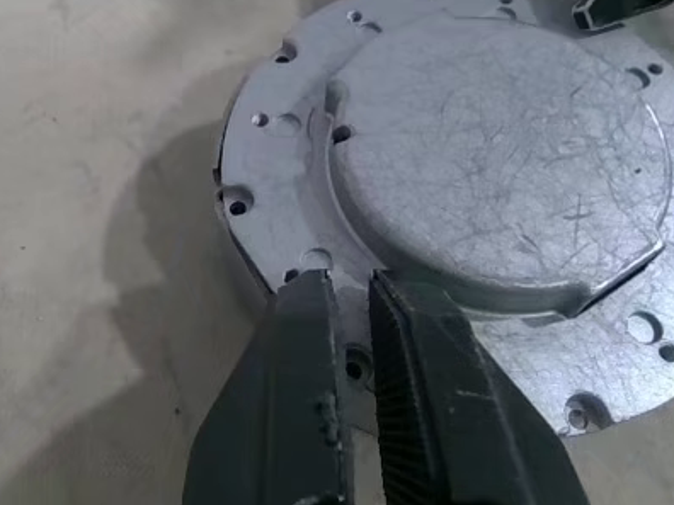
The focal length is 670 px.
Question: Checking: how far is the surface at (111,31) from the surface at (142,425)?
Answer: Roughly 102 mm

Question: Need the farther of the surface at (142,425) and the surface at (111,31) from the camera.
Answer: The surface at (111,31)

Question: Estimate the distance that separates the surface at (274,317) and the surface at (230,215).
Answer: Roughly 35 mm

Question: Tell me how far into the scene the surface at (274,317) sits, measured from the camera.
Answer: Roughly 83 mm

Question: I want to know how far the surface at (194,5) is from the camera.
Answer: Roughly 178 mm

Question: What depth would a depth sensor at the camera report for the surface at (276,247)?
Answer: Roughly 110 mm

Question: Camera distance of the surface at (230,215)?
Answer: Roughly 113 mm

